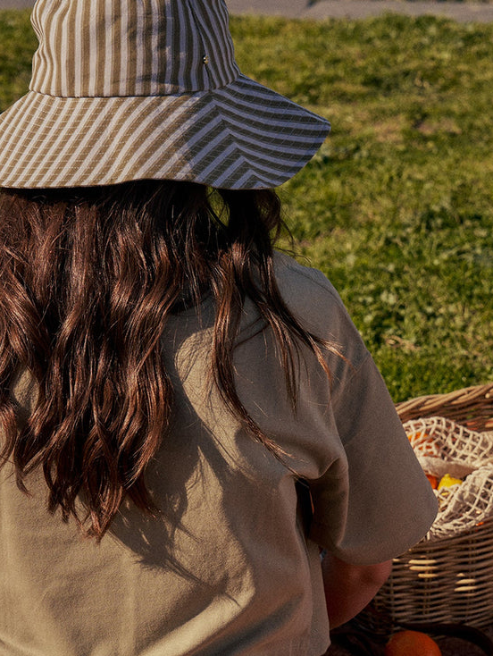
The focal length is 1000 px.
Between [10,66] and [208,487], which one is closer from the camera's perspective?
[208,487]

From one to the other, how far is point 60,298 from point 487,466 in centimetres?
182

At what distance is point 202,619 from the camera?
56.3 inches

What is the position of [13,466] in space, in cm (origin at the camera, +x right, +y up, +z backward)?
(-32, -19, -137)

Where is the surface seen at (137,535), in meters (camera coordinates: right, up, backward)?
(-0.15, -0.29, -1.39)

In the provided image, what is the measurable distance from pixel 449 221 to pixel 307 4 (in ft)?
18.8

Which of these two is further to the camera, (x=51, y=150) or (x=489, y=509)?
(x=489, y=509)

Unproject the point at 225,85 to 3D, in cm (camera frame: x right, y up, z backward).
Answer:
(-3, 37, -154)

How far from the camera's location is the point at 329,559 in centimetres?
200

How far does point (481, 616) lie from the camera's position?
9.27 ft

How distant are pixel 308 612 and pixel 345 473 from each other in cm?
24

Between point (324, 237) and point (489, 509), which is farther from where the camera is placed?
point (324, 237)

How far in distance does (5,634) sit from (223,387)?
50 cm

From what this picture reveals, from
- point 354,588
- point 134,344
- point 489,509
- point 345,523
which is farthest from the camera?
point 489,509

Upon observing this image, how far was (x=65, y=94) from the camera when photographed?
1477 mm

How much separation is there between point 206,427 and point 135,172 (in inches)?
14.0

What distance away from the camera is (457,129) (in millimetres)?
7182

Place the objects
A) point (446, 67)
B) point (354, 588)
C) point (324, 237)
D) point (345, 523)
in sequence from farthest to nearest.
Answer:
1. point (446, 67)
2. point (324, 237)
3. point (354, 588)
4. point (345, 523)

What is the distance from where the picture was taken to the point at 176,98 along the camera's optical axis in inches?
57.2

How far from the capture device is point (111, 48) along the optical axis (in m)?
1.43

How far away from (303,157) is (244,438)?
454mm

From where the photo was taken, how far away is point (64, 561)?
1.39 meters

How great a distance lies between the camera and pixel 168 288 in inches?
52.5
